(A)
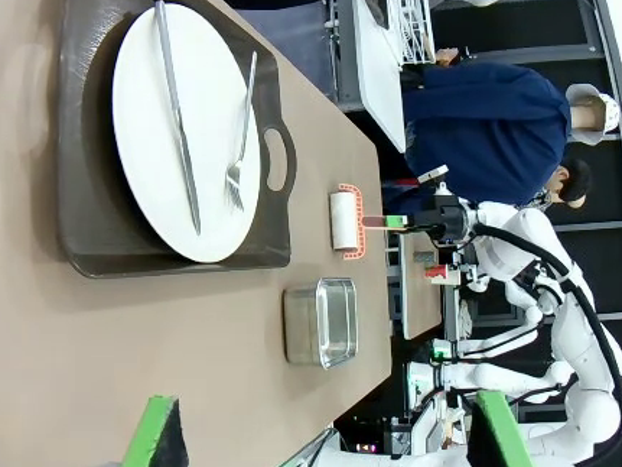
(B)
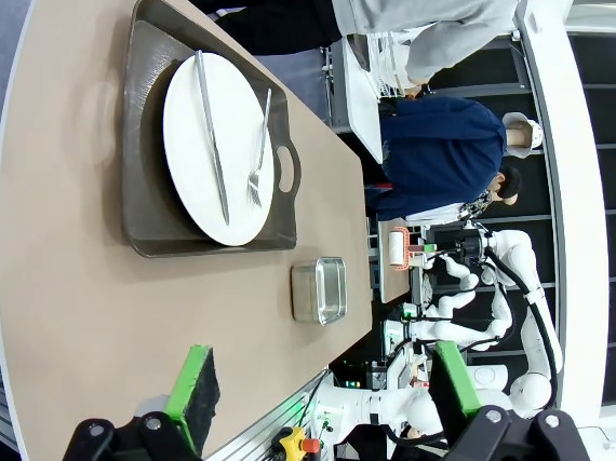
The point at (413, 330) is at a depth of 2167 mm.
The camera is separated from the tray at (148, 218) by 384 mm.
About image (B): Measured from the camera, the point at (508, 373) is 4019 mm away.
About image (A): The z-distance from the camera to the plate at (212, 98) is 542 mm.
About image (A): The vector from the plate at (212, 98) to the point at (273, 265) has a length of 216 mm.
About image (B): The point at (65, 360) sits 270 mm from the camera.
